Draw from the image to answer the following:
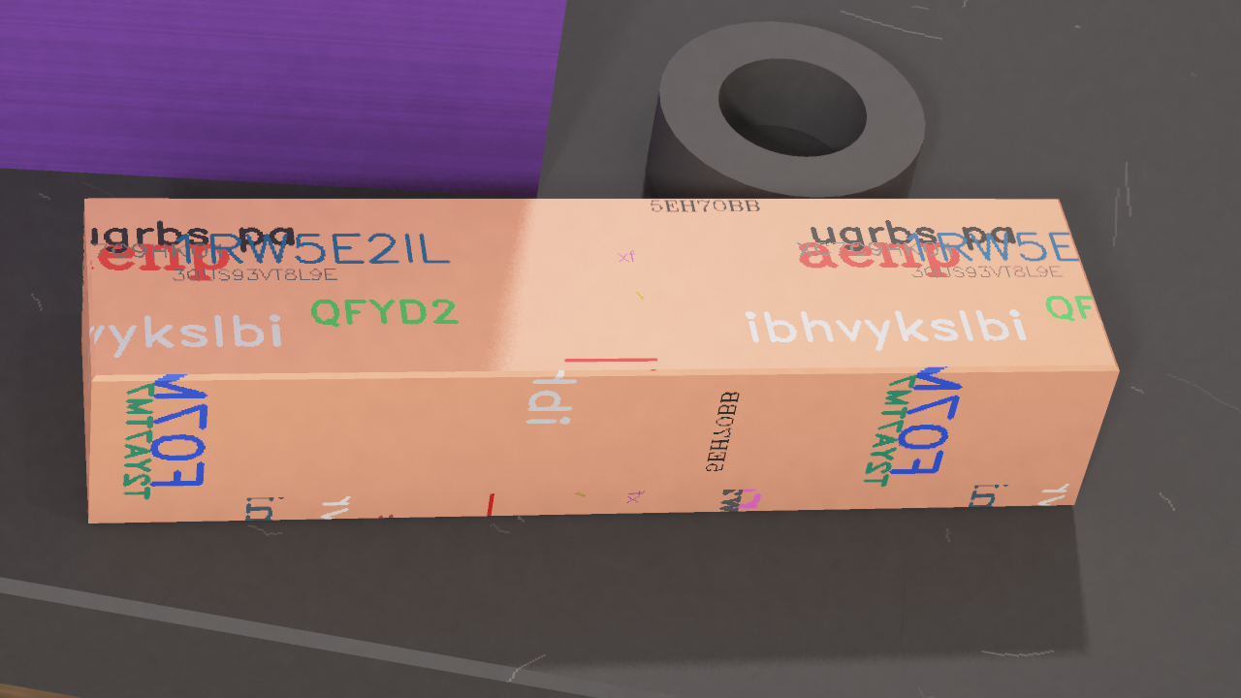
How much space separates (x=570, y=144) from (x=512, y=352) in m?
0.113

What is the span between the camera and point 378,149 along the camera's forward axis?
66.6cm

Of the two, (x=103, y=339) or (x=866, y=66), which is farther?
(x=866, y=66)

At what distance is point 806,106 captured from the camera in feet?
2.297

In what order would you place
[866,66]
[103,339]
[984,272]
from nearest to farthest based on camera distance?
[103,339] < [984,272] < [866,66]

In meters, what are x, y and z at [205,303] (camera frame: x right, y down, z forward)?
(-0.076, -0.008, 0.586)

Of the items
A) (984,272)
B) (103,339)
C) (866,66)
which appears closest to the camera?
(103,339)

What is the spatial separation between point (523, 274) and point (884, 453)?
3.05 inches

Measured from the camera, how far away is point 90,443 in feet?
1.906

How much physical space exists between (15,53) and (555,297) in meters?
0.127

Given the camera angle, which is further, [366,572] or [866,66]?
[866,66]

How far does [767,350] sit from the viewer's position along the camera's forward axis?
597 millimetres

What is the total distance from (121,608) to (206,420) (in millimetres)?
38

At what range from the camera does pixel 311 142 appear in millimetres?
663

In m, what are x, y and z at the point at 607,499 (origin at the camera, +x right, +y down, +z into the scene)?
(-0.002, 0.029, 0.612)

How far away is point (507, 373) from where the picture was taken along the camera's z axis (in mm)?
584

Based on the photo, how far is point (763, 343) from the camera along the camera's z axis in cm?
59.8

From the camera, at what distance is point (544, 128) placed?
26.17 inches

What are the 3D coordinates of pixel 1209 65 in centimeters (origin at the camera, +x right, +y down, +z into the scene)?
(13.6, -6.6, 74.1)

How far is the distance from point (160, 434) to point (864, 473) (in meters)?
0.135

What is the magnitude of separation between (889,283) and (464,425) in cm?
8.8

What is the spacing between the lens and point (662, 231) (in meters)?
0.617

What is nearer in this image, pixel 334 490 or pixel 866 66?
pixel 334 490
